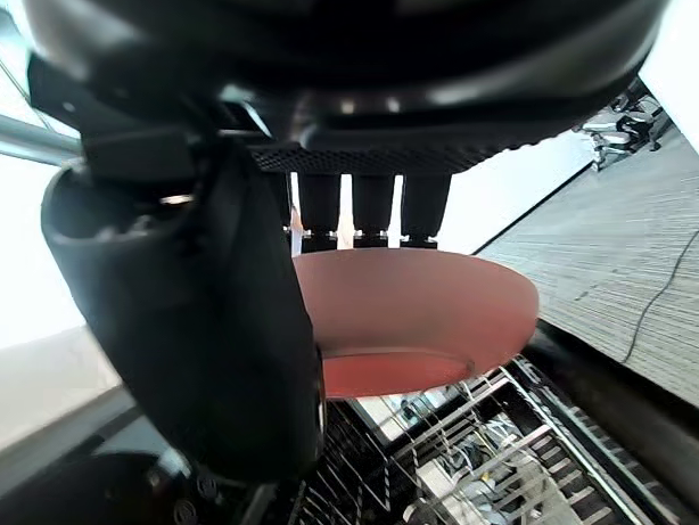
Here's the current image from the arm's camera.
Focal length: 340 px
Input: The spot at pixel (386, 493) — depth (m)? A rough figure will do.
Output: 0.44 meters
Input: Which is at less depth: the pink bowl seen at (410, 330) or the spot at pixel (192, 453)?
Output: the spot at pixel (192, 453)
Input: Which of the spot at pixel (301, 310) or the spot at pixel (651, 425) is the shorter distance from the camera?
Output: the spot at pixel (301, 310)
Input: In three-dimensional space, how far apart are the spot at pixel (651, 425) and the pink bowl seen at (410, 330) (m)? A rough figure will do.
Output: 0.09 meters
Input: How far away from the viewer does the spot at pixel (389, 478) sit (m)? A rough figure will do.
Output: 0.46 meters
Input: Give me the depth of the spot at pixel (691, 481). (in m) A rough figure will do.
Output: 0.10 meters
